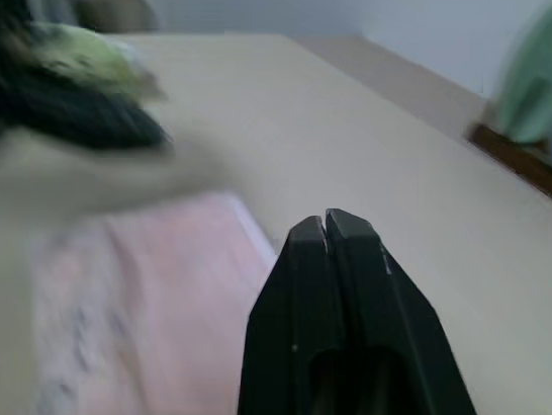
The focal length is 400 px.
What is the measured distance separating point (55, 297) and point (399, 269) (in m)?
0.209

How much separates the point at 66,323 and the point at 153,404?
6.6 centimetres

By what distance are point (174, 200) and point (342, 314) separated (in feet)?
0.824

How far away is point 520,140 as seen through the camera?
1.428 feet

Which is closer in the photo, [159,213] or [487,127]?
[159,213]

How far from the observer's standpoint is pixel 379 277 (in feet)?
0.220

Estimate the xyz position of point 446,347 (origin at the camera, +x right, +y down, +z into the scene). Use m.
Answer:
(0.026, 0.021, 0.059)

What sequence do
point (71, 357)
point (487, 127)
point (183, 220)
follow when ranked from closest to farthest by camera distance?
point (71, 357) → point (183, 220) → point (487, 127)

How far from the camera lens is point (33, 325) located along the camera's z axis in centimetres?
20.3

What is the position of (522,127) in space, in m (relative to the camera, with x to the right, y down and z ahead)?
(0.274, -0.089, 0.433)

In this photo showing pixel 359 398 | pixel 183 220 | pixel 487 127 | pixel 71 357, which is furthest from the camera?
pixel 487 127

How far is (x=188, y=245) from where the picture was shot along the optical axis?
10.49 inches

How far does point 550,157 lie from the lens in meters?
0.416

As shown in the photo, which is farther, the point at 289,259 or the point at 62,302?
the point at 62,302

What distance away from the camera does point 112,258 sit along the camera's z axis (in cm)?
24.9

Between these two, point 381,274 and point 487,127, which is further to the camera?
point 487,127

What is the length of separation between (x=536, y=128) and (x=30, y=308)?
479 millimetres

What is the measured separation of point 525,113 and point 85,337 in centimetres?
47.1

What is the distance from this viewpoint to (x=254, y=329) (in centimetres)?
6.3

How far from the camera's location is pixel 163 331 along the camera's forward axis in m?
0.212

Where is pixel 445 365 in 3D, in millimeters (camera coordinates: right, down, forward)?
(25, 23, 57)

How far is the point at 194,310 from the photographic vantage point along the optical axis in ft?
0.743

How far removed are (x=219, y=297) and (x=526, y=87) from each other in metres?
0.433
